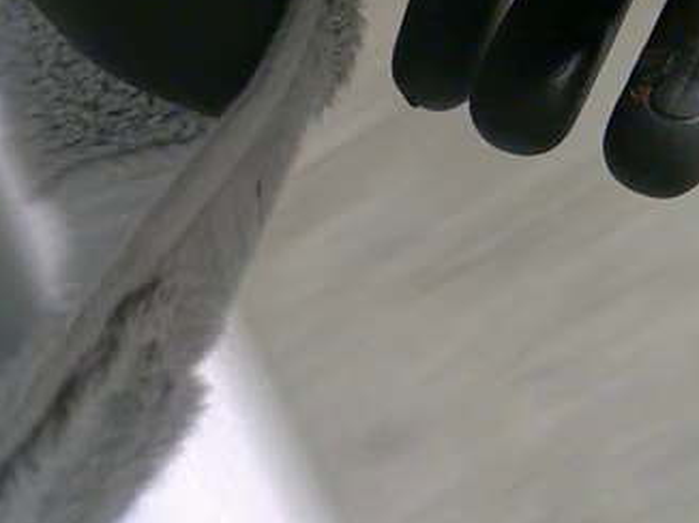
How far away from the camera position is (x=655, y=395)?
1.767ft

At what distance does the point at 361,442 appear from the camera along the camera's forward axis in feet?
1.96

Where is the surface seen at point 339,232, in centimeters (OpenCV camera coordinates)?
(-0.6, -2.2, 61.6)

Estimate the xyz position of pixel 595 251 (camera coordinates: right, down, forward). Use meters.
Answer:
(0.164, -0.007, 0.557)

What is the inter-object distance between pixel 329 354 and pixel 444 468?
11.1cm

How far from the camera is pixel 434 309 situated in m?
0.59

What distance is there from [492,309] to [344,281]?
108mm

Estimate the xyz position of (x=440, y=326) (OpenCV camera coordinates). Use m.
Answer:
(0.063, 0.044, 0.587)

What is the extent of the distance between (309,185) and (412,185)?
0.08m

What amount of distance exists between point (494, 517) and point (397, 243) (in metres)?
0.19

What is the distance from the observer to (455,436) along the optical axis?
57.7 cm

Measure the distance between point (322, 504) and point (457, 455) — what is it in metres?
0.10

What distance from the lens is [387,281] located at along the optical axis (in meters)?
0.60

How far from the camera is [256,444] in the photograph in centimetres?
61.3

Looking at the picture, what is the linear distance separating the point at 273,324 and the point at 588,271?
8.96 inches

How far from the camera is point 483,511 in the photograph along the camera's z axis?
1.864 ft

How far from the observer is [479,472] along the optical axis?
0.57m

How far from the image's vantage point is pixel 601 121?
56.2cm
